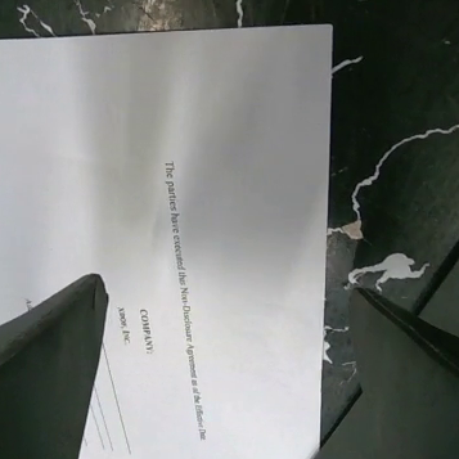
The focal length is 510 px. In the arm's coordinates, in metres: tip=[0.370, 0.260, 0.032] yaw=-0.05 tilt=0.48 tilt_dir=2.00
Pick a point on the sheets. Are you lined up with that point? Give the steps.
Sheets: pixel (68, 175)
Spot straight below the gripper: (236, 264)
Offset right in the picture ≈ -0.055 m
Offset up in the picture ≈ 0.028 m
Picture right, in the arm's axes = (cos(yaw), sin(yaw)) = (cos(-0.05), sin(-0.05)) = (0.999, -0.050)
Picture up, in the arm's axes = (-sin(yaw), cos(yaw)) = (0.050, 0.999)
Move = offset right × picture right + offset up × picture up = -0.055 × (0.999, -0.050) + 0.028 × (0.050, 0.999) = (-0.054, 0.031) m
Target = tip + move = (0.370, 0.260) + (-0.054, 0.031) = (0.316, 0.291) m
Length of the move = √((-0.054)² + 0.031²) = 0.062 m
Lined up (within 0.02 m)? 0.062 ≥ 0.02, so no
